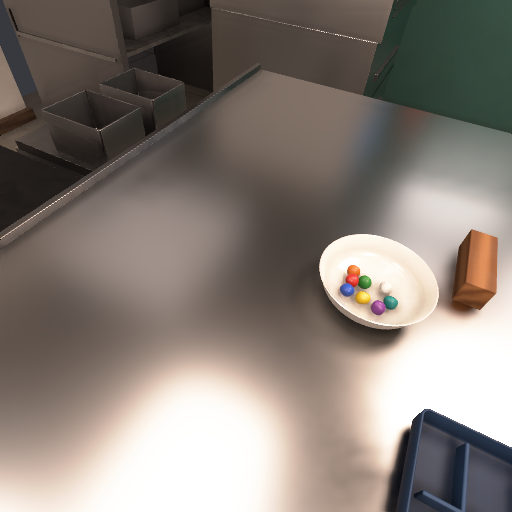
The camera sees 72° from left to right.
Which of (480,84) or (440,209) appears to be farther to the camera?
(480,84)

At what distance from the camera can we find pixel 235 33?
6.191 ft

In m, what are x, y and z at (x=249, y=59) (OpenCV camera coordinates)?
(-0.036, -1.093, 1.944)

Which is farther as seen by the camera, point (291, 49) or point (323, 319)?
point (291, 49)

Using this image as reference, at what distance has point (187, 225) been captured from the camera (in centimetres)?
65.6

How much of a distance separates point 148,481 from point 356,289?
0.388 metres

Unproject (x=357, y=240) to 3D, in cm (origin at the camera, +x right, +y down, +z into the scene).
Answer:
(17.3, -2.6, 59.7)

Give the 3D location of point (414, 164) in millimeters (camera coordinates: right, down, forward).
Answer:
(387, -223, 854)

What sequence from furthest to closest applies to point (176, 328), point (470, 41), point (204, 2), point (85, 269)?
point (204, 2)
point (470, 41)
point (85, 269)
point (176, 328)

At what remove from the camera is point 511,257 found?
0.654 meters

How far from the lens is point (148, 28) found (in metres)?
2.133

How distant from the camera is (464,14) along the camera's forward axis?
7.841 feet

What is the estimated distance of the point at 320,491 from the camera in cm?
38.3

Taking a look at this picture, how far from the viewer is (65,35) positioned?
76.43 inches

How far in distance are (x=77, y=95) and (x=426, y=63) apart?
256.7 cm

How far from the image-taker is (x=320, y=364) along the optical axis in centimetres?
48.4

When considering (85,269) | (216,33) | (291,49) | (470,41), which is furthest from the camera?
(470,41)

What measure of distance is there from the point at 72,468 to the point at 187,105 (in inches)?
118.52

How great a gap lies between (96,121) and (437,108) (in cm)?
264.5

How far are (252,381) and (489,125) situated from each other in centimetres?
315.8

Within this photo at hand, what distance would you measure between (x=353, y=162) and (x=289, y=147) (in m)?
0.160

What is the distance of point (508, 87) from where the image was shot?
2.536m

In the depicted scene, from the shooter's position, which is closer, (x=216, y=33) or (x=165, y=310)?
(x=165, y=310)
